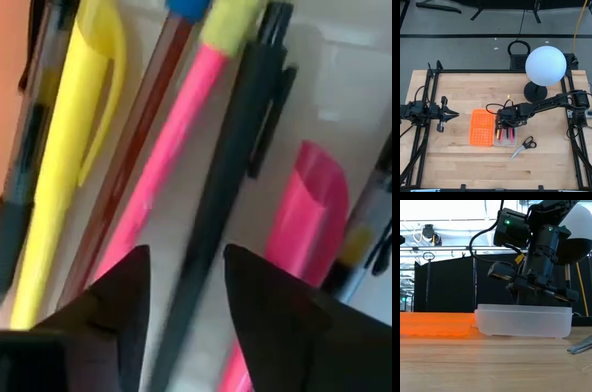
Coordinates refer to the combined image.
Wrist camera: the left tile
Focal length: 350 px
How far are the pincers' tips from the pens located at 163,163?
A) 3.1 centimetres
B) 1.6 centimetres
A
